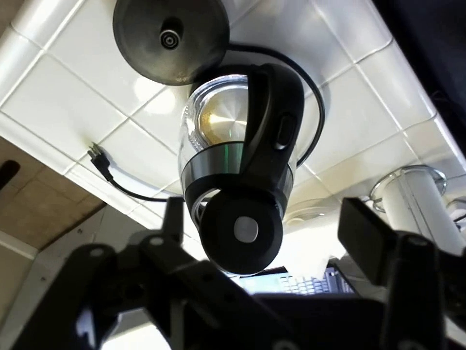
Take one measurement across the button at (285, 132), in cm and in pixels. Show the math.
Real span ≈ 3.7 cm
Endpoints: (282, 149), (289, 114)
Apparent span = sqrt((289 - 282)^2 + (149 - 114)^2) = 36 px
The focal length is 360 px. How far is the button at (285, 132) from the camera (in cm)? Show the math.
Distance = focal length * real span / apparent span = 360 * 3.7 / 36 = 37.0 cm
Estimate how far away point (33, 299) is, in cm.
208.0
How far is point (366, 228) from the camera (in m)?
0.140
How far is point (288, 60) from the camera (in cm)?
49.1
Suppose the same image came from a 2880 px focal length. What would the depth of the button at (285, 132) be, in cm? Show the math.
Distance = focal length * real span / apparent span = 2880 * 3.7 / 36 = 296.0 cm
